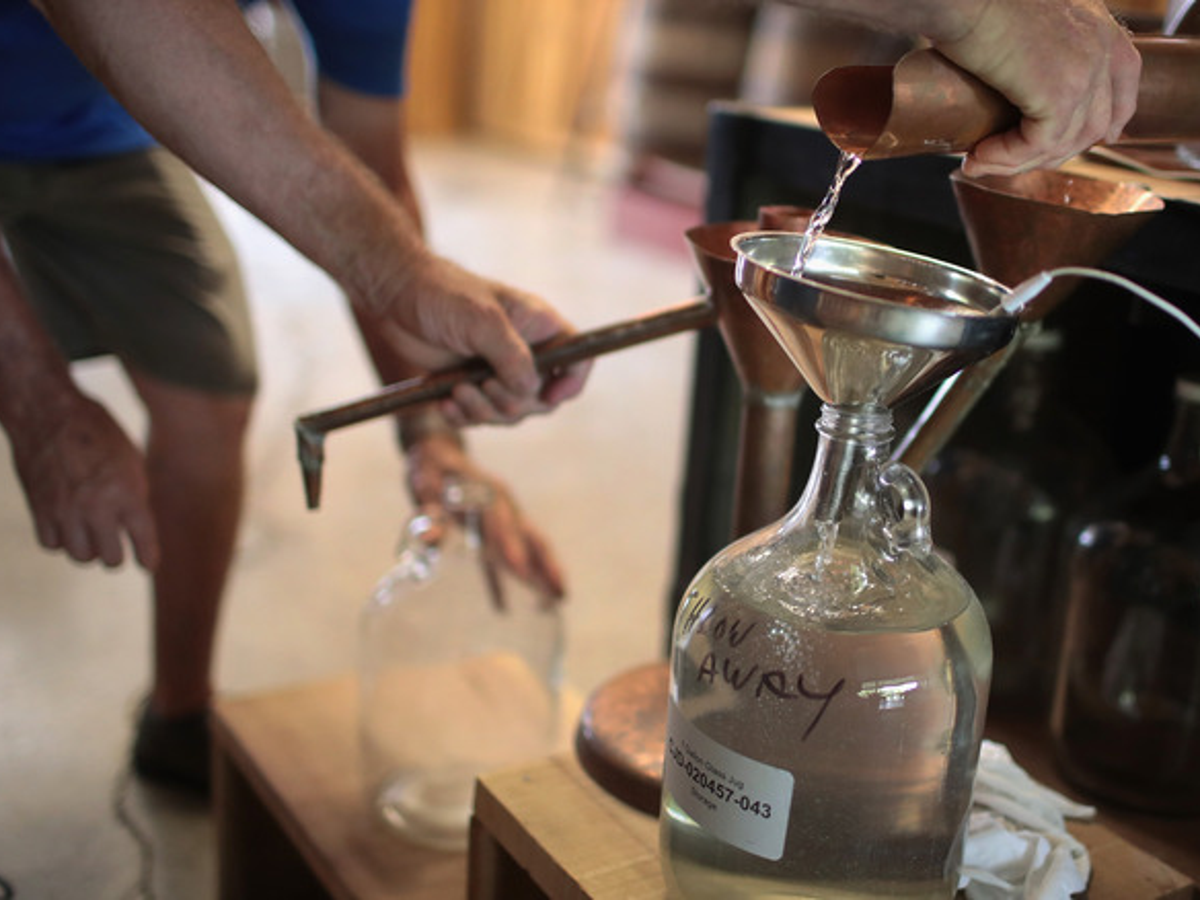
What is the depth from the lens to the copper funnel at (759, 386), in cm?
86.2
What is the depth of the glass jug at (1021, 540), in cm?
115.7
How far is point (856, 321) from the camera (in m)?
0.648
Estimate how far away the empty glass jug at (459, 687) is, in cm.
119.7
